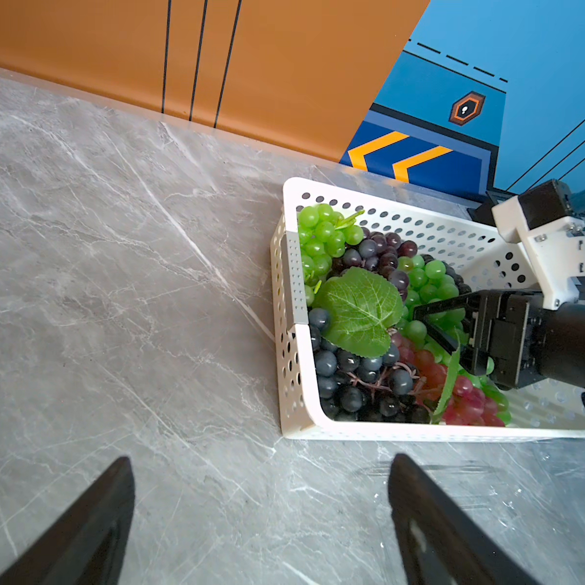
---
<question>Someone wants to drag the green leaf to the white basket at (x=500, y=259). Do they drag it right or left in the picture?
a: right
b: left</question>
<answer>a</answer>
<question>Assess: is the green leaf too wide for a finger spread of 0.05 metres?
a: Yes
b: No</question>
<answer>a</answer>
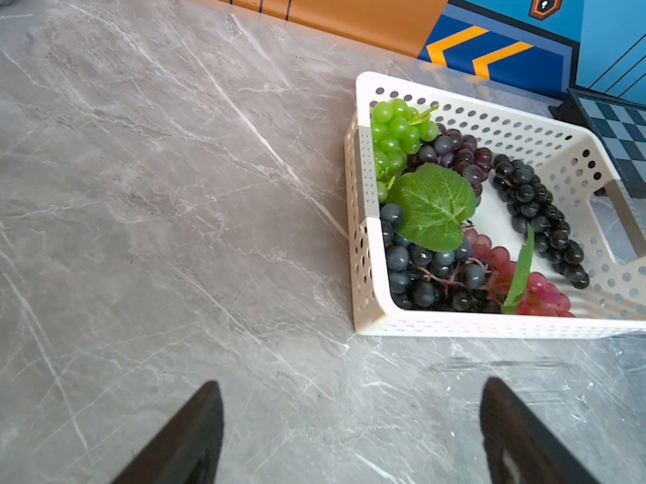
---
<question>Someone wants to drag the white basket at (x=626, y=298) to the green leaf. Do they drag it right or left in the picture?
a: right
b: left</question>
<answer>b</answer>
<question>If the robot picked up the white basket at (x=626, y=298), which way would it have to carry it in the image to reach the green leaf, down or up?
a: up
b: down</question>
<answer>a</answer>
